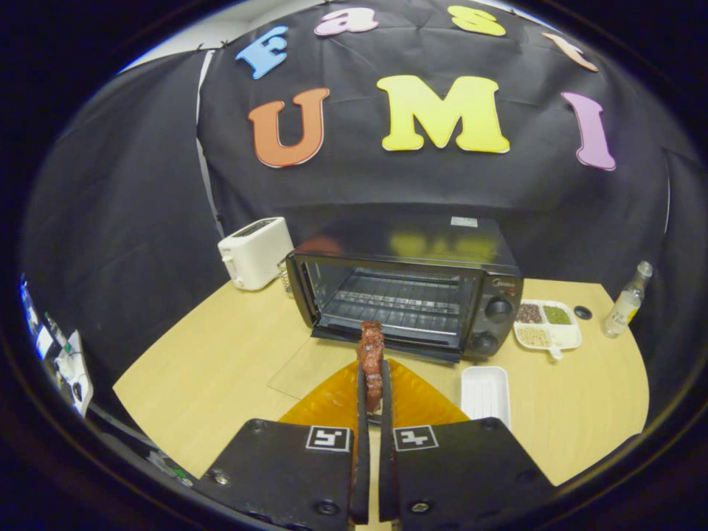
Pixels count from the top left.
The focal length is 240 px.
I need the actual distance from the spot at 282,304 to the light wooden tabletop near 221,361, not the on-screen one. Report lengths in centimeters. ~23 cm
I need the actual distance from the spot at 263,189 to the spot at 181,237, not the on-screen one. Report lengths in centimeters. ~41 cm
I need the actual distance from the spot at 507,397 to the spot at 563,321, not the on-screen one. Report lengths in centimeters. ~27 cm
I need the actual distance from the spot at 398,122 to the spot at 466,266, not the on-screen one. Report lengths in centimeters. ~53 cm
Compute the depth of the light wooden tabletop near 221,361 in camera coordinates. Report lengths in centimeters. ~39 cm
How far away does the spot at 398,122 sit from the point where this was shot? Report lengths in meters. ~0.53 m
